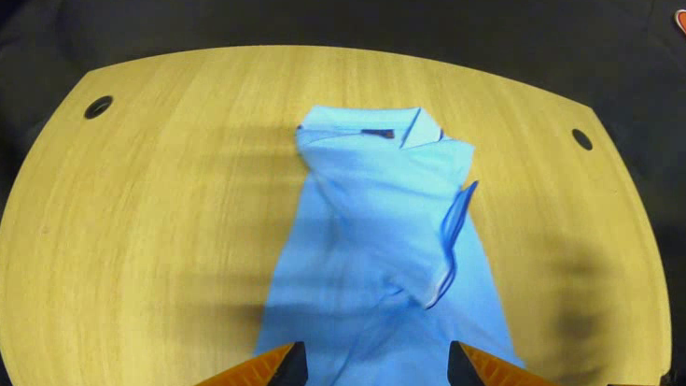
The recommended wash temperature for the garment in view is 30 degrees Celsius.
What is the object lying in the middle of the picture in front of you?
It is a light blue collared shirt, partly folded over.

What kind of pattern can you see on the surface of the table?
The tabletop has a light wood grain pattern.

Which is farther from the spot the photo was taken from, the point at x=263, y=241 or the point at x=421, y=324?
The point at x=263, y=241

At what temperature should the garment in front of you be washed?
It should be washed at 30 degrees Celsius.

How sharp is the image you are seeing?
Somewhat blurry and soft.

